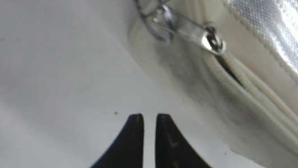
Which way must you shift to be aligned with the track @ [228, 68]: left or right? Should be right.
